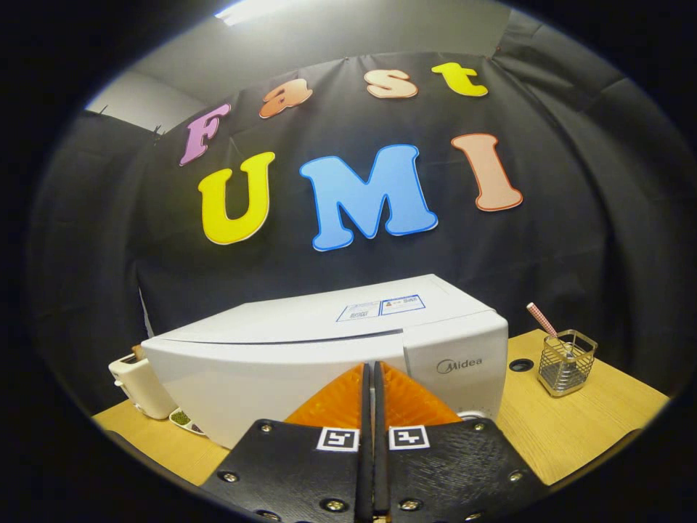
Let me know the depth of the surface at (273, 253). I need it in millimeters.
666 mm
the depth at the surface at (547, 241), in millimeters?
468 mm
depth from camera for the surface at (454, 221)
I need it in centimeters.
55.3 cm
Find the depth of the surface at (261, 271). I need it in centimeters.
67.1 cm
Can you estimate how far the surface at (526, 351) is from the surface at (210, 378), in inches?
22.8 in
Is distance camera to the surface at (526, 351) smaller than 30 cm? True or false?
False
